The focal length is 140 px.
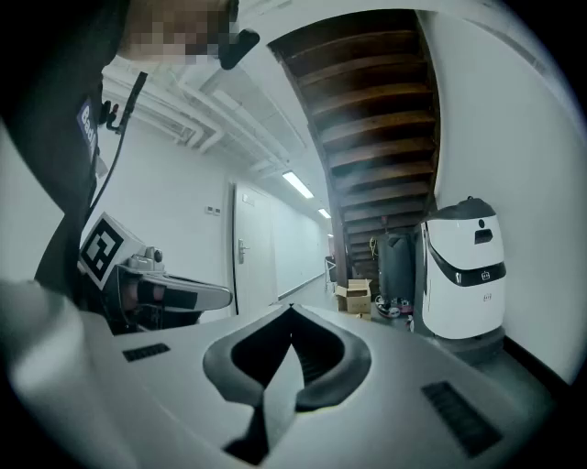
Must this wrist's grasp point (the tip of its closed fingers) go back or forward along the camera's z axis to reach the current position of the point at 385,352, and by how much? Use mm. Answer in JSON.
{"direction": "back", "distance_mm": 54}

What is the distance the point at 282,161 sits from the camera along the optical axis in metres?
1.951

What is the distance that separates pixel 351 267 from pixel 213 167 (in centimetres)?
295.7

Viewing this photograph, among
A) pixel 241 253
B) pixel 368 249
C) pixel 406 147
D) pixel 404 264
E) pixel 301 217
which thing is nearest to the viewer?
pixel 406 147

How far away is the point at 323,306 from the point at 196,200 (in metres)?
2.355

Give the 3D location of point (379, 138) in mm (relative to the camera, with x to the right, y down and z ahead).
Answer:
(868, -991, 1094)

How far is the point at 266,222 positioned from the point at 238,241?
0.749 m

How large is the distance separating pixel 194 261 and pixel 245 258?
0.713m

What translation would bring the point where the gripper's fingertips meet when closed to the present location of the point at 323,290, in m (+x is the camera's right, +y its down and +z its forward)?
(0.702, 1.233, 2.966)

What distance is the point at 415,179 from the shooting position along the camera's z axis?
1.268 m

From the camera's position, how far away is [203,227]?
138.4 cm

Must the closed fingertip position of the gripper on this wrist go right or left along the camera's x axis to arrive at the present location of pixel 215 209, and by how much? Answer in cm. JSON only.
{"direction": "left", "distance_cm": 95.8}

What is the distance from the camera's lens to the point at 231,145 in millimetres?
1637

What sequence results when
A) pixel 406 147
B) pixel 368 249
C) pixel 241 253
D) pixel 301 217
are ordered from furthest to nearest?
pixel 301 217
pixel 368 249
pixel 241 253
pixel 406 147

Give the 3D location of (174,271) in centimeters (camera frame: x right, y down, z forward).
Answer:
(-112.7, 33.7, 104.8)

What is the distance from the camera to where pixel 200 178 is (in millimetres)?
1372

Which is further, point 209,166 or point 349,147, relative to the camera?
point 209,166

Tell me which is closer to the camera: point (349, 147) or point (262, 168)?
point (349, 147)

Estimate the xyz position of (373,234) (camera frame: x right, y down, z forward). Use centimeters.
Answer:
(130.1, -3.4, 205.7)

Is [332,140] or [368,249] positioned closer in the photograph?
[332,140]

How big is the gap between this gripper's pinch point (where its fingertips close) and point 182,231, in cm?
153.7

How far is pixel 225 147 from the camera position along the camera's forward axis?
1.649 meters

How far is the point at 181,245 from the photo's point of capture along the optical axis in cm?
114.4

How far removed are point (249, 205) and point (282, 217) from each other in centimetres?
99.3

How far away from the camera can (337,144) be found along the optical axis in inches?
47.86

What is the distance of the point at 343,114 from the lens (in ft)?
3.289

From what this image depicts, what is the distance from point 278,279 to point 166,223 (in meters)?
2.046
